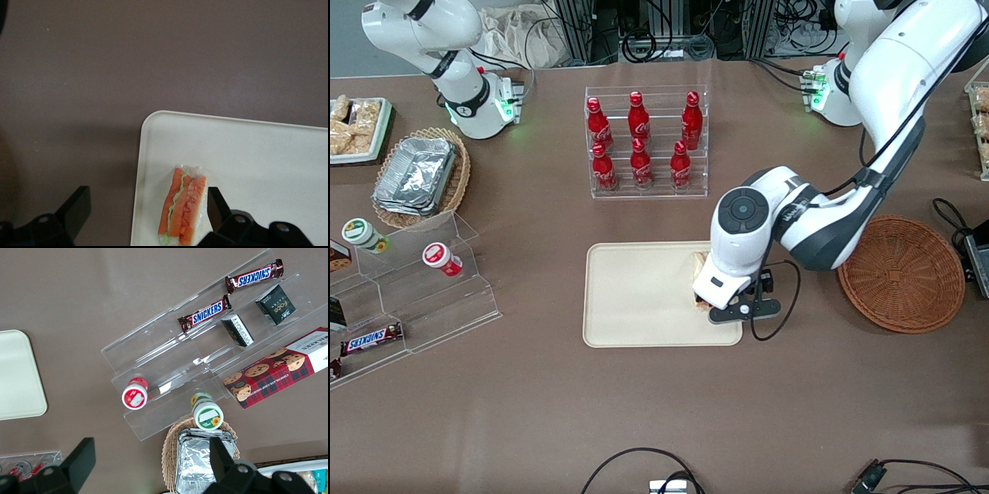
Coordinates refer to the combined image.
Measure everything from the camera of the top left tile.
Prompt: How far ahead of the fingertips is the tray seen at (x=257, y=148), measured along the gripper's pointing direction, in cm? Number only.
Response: 14.7

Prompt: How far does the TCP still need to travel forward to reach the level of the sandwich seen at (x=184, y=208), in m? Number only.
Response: 0.076

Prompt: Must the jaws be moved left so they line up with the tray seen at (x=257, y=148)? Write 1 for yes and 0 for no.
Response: 0

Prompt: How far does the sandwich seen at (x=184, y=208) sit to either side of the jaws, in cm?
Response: 3.6 right

